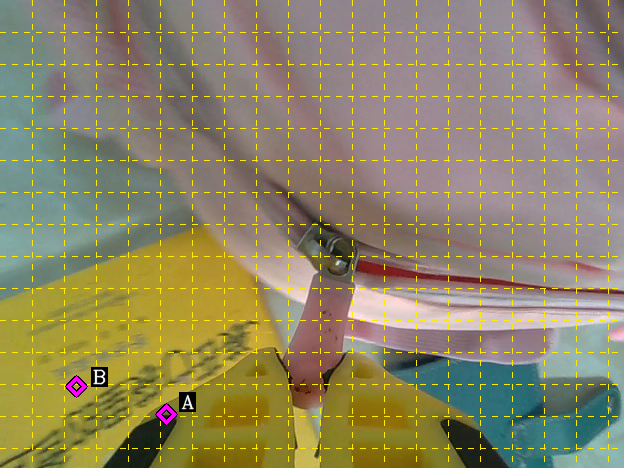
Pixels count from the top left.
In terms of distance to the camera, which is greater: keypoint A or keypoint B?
Keypoint B.
